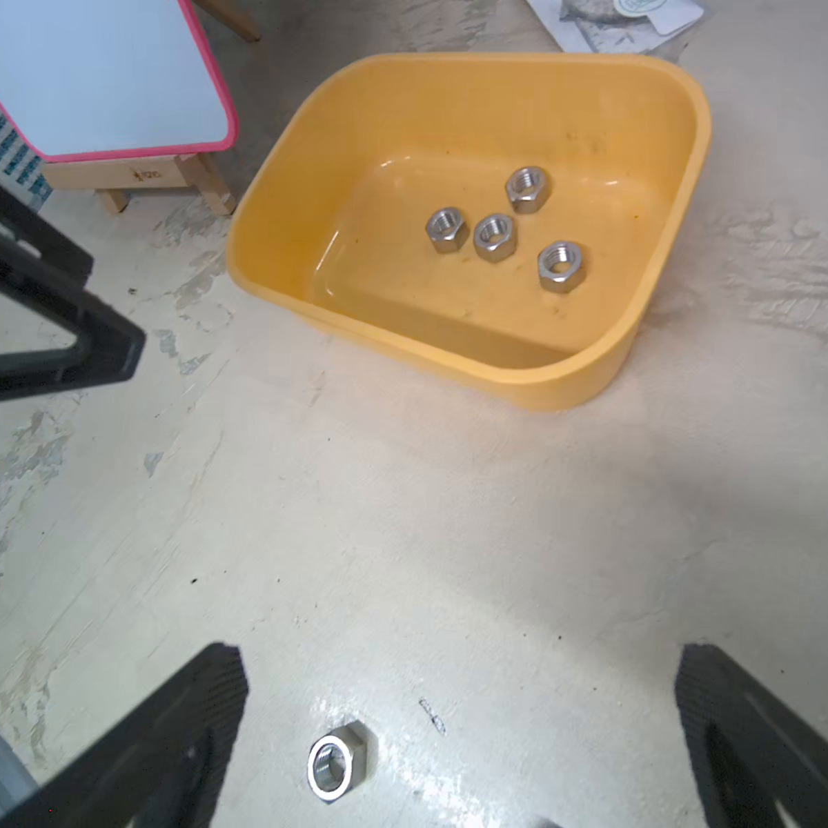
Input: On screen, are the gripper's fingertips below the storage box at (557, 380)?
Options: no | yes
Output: yes
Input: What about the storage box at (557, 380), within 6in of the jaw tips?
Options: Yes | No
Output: Yes
